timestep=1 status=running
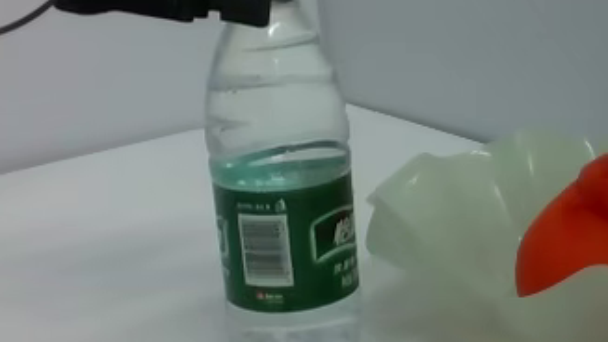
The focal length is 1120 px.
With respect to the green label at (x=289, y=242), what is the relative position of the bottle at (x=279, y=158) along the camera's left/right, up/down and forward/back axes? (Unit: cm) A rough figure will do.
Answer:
Left by 0 centimetres, up by 3 centimetres, back by 1 centimetre
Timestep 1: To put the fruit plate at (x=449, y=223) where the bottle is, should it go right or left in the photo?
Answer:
Left
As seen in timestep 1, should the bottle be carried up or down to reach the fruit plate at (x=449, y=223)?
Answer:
Down
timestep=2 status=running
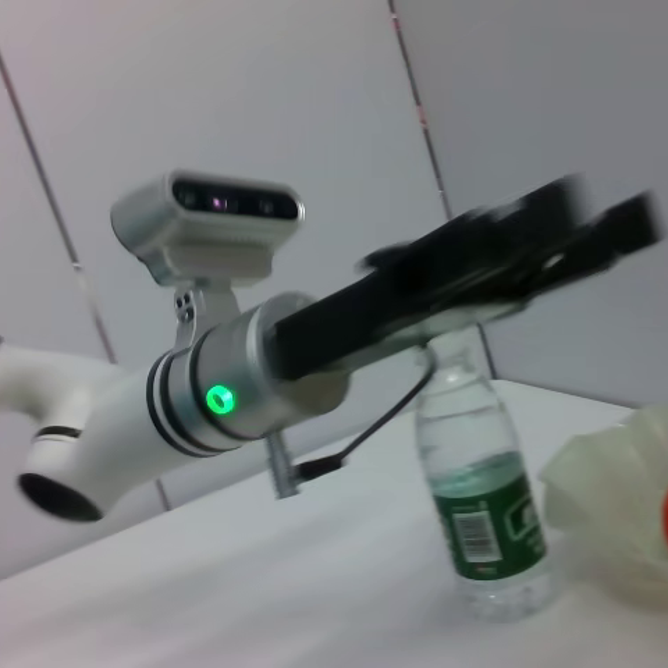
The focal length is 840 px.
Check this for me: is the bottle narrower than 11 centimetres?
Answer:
Yes
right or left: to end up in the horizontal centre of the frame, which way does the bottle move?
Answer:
Left
